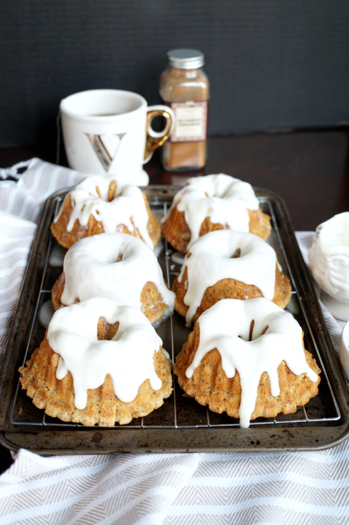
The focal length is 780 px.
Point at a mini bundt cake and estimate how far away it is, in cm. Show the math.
Pixel: (98, 365)
Opposite edges: (19, 371), (168, 360)
Apparent size = sqrt((168 - 19)**2 + (371 - 360)**2) = 149 px
True size ~ 10.5 cm
Distance from the camera = focal length * true size / apparent size = 780 * 10.5 / 149 = 55.0 cm
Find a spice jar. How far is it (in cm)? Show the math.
Pixel: (185, 110)
Opposite edges: (185, 49), (186, 169)
Apparent size = sqrt((186 - 185)**2 + (169 - 49)**2) = 120 px
True size ~ 11.9 cm
Distance from the camera = focal length * true size / apparent size = 780 * 11.9 / 120 = 77.3 cm
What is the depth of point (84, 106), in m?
0.792
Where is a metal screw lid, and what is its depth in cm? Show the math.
Pixel: (185, 59)
Opposite edges: (167, 57), (203, 60)
Apparent size = sqrt((203 - 167)**2 + (60 - 57)**2) = 36 px
True size ~ 3.5 cm
Distance from the camera = focal length * true size / apparent size = 780 * 3.5 / 36 = 75.8 cm
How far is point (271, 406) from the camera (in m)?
0.554
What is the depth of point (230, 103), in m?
0.913
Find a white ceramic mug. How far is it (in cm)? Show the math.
Pixel: (111, 131)
Opposite edges: (62, 128), (169, 135)
Apparent size = sqrt((169 - 62)**2 + (135 - 128)**2) = 107 px
True size ~ 10.5 cm
Distance from the camera = focal length * true size / apparent size = 780 * 10.5 / 107 = 76.5 cm
